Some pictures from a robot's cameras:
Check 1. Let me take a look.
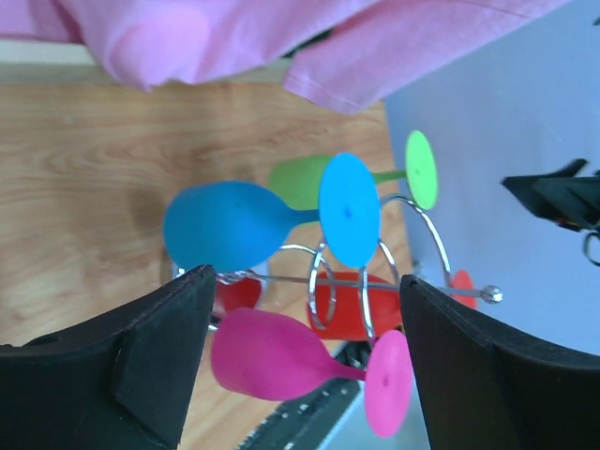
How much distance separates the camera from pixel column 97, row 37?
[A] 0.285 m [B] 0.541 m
A
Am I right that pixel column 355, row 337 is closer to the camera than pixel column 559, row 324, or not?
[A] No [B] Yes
B
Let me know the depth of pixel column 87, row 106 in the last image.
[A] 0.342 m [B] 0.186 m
A
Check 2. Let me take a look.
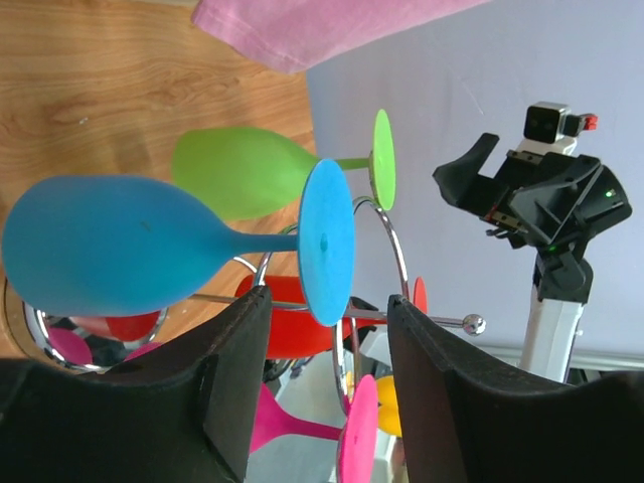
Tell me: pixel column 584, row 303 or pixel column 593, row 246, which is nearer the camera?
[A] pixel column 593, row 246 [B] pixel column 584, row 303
B
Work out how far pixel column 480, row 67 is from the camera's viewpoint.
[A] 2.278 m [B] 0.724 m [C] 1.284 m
B
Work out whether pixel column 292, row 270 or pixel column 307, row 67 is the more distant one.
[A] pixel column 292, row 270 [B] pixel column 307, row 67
A
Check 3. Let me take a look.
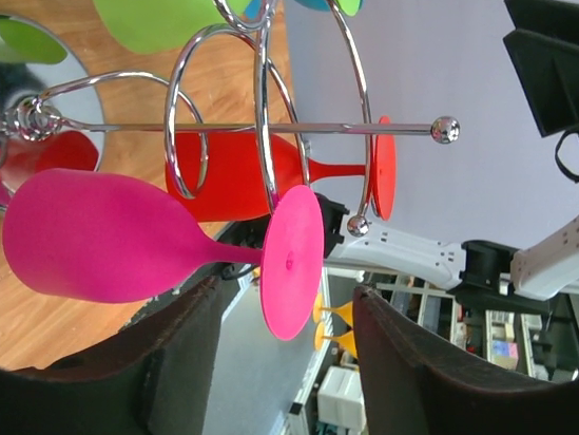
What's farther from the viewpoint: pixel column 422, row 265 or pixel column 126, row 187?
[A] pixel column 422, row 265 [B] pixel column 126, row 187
A
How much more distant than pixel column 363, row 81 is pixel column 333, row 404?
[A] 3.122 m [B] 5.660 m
A
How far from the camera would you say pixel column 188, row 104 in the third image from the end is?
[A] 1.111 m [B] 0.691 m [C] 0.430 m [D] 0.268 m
C
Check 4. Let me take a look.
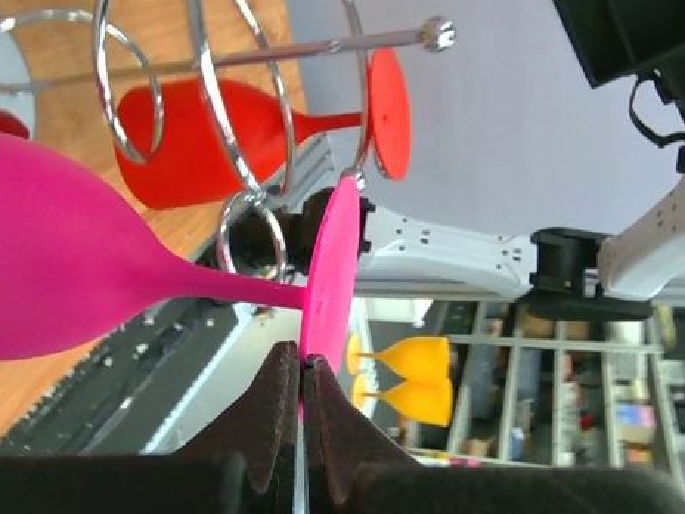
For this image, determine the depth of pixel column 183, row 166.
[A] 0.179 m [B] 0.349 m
B
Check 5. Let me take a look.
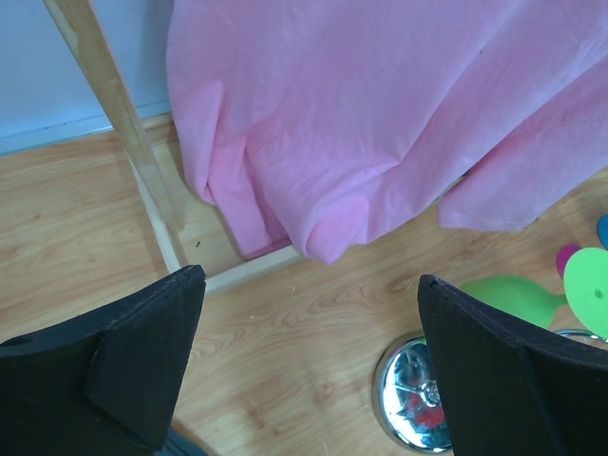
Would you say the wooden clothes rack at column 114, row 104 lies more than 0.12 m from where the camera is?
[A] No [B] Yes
B
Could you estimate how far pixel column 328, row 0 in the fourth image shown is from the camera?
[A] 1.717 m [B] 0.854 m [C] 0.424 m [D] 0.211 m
B
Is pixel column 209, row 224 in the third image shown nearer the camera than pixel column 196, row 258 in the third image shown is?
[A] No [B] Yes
A
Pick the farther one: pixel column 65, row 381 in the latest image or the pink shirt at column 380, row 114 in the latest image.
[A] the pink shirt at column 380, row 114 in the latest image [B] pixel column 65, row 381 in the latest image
A
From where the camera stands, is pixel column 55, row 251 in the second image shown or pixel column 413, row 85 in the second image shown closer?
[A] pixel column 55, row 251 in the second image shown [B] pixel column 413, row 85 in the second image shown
A
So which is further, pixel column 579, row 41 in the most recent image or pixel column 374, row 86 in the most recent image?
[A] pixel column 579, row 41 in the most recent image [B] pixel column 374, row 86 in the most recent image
B
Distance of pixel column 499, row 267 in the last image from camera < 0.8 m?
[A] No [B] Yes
B
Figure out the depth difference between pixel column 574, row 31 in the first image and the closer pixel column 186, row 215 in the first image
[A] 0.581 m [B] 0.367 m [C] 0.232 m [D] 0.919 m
B
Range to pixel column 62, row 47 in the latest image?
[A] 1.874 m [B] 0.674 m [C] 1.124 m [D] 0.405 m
D
